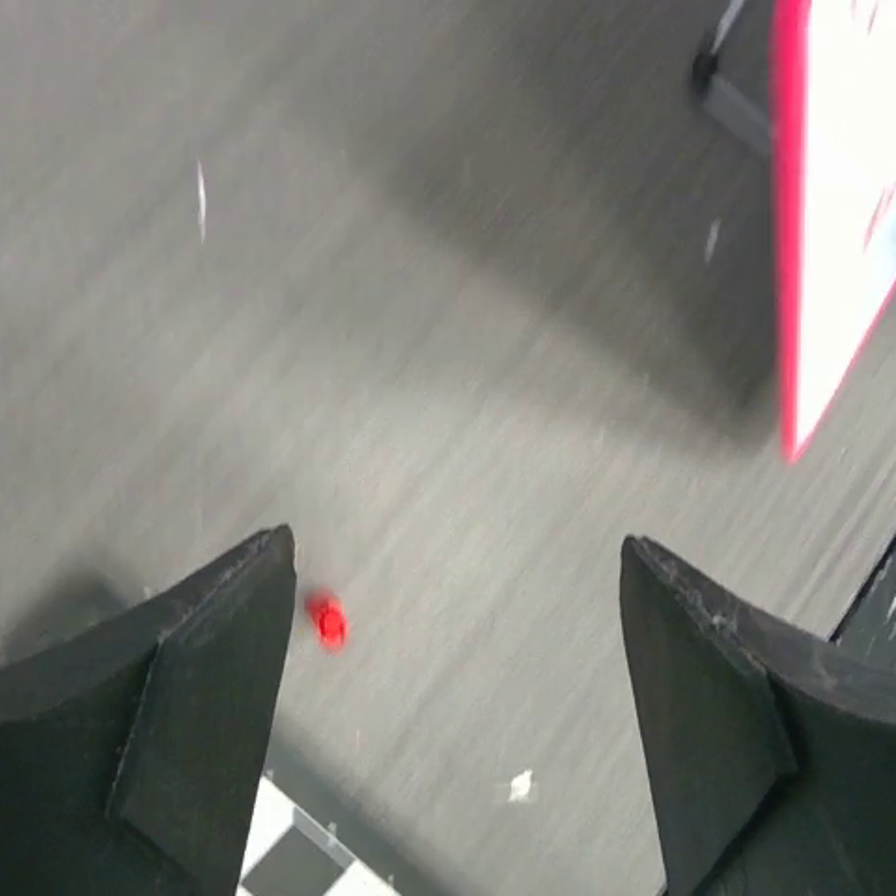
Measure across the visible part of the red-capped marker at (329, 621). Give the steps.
Actual size: about 2.5 cm
Edges: (317, 591), (340, 646)
Size in the image = sqrt((340 - 317)^2 + (646 - 591)^2) = 60 px
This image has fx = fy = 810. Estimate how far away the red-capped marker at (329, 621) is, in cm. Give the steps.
Distance = focal length * actual size / size in the image = 810 * 2.5 / 60 = 33.8 cm
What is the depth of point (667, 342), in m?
0.391
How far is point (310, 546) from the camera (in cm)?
33.9
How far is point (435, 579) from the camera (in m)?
0.357
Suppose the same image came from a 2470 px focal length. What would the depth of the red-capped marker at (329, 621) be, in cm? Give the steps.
Distance = focal length * actual size / size in the image = 2470 * 2.5 / 60 = 102.9 cm
